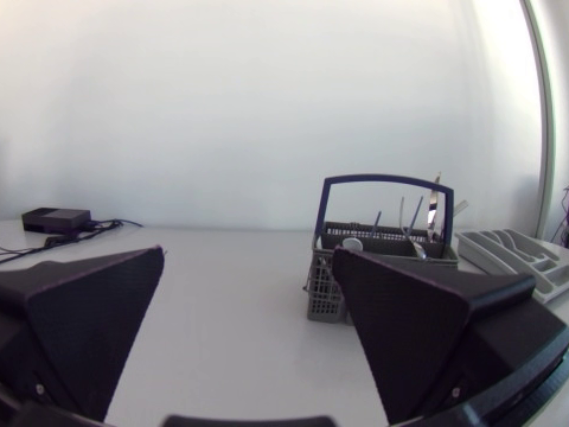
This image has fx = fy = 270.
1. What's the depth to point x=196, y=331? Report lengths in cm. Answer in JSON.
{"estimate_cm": 34.0}
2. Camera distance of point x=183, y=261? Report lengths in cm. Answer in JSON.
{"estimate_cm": 55.7}
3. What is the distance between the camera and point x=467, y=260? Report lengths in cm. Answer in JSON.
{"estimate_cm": 59.0}
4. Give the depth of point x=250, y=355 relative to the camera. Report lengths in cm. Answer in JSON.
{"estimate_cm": 30.8}
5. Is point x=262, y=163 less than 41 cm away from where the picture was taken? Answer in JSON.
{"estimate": false}
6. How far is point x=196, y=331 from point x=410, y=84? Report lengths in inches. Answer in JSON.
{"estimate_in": 36.2}
